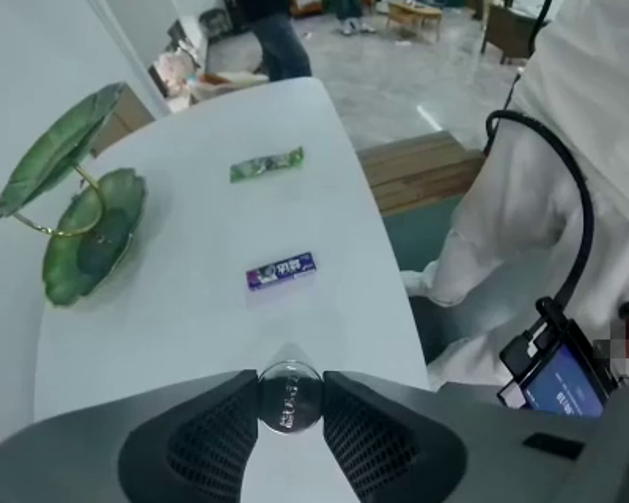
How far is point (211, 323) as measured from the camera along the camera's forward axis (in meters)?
0.247

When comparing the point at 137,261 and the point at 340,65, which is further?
the point at 340,65

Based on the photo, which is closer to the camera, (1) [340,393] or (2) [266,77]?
(1) [340,393]

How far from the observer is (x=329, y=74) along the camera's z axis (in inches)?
94.02

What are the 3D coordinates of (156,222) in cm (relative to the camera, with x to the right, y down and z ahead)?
(-24.5, -4.7, 32.2)

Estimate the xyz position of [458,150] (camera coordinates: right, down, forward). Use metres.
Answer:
(0.998, -0.693, 1.463)

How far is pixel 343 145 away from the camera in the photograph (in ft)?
1.136

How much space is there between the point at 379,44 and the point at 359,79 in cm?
122.5

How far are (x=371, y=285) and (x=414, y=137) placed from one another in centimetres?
170.4

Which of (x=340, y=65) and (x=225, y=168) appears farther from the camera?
(x=340, y=65)

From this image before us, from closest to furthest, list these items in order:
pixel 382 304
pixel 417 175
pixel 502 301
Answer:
1. pixel 382 304
2. pixel 502 301
3. pixel 417 175

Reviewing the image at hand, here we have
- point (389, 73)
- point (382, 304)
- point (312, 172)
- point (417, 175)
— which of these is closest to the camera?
point (382, 304)

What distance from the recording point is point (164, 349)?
23.7 cm

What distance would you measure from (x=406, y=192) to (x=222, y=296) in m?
1.298

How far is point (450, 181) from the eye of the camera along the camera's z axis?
1.330 m

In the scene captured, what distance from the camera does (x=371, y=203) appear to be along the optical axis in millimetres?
296

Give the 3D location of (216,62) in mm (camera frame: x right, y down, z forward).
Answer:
(-1569, -3217, 3168)

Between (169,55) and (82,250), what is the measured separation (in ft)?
9.597

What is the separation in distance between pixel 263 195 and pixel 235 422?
0.287 meters

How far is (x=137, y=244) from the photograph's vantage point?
0.307m

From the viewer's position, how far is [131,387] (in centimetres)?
21.7

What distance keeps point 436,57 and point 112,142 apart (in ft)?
11.879

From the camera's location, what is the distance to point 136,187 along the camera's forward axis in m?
0.306
